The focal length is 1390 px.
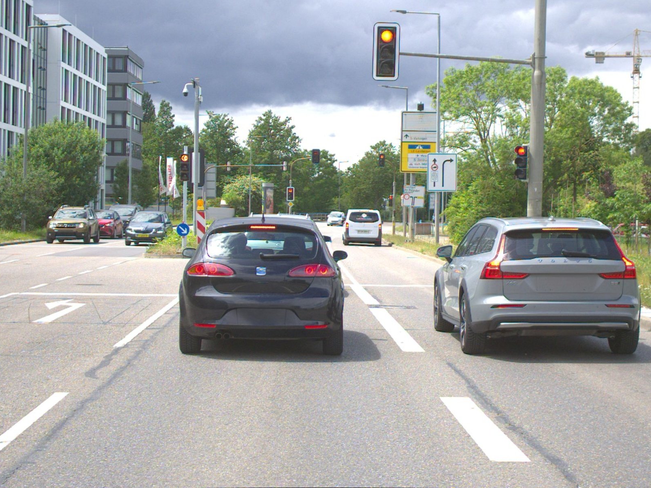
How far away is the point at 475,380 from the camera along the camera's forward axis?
13.0 meters

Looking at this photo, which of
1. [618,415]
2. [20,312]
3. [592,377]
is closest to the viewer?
[618,415]

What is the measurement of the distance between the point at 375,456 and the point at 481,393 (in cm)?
333

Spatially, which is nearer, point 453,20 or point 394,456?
point 394,456

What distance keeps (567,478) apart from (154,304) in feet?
48.3

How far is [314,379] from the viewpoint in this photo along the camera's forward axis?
507 inches

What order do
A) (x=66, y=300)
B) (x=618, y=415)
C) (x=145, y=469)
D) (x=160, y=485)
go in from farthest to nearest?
1. (x=66, y=300)
2. (x=618, y=415)
3. (x=145, y=469)
4. (x=160, y=485)

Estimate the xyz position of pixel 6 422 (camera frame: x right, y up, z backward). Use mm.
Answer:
(-2292, -1277, -10007)

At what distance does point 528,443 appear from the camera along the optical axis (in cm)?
948

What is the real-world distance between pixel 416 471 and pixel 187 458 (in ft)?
4.74

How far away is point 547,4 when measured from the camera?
114 feet

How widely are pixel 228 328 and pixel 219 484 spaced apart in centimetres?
592

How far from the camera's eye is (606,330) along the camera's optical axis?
13938 mm

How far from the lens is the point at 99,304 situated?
22021 millimetres

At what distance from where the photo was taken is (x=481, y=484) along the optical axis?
8.14 metres

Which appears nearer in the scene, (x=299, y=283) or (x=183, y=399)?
(x=183, y=399)

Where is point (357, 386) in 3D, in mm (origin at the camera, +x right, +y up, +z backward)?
(286, -1259, -12356)

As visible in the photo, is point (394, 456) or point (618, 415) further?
point (618, 415)

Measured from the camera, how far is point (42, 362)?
13.8 metres

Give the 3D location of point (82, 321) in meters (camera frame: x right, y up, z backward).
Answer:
(-3.27, -1.04, -18.72)

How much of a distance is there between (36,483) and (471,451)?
2.84 m

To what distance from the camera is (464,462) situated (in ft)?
28.6

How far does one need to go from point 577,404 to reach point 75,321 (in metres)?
9.00
